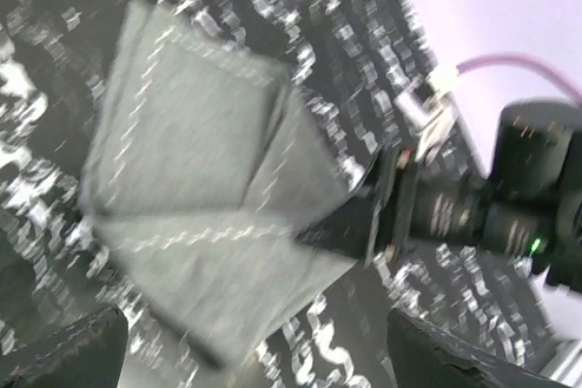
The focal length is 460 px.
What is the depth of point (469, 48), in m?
0.685
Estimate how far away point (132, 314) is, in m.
0.386
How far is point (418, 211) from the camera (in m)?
0.381
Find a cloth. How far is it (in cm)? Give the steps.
Pixel: (210, 165)
Edge pixels: (113, 65), (313, 298)
Span in the image = √((313 - 113)² + (298 - 65)²) = 307 px
Physical span ≈ 29.4 cm
Distance from the camera = focal length · physical span / span in the image = 460 · 29.4 / 307 = 44.1 cm
